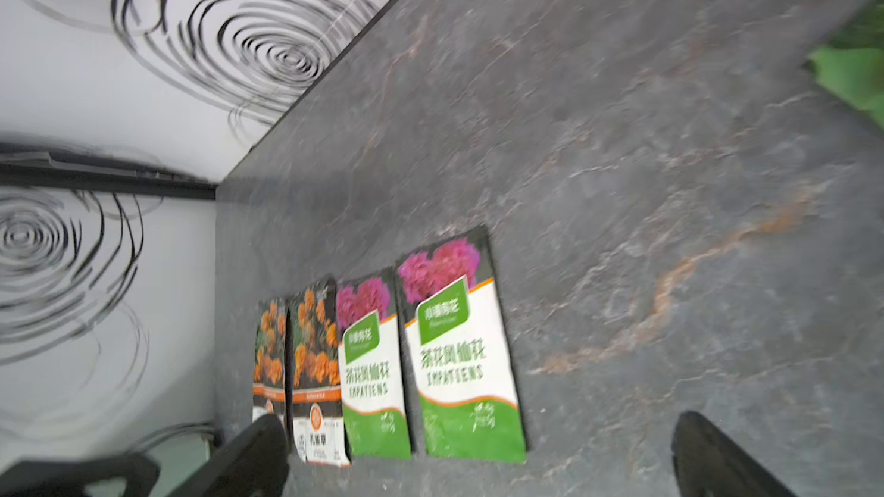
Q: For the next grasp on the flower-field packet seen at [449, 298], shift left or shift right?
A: left
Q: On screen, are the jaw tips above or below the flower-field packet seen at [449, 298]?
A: below
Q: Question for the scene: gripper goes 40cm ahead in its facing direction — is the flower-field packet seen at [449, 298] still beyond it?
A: no
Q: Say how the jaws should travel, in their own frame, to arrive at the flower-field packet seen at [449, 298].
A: 2.8cm left, 10.9cm down and 18.1cm forward
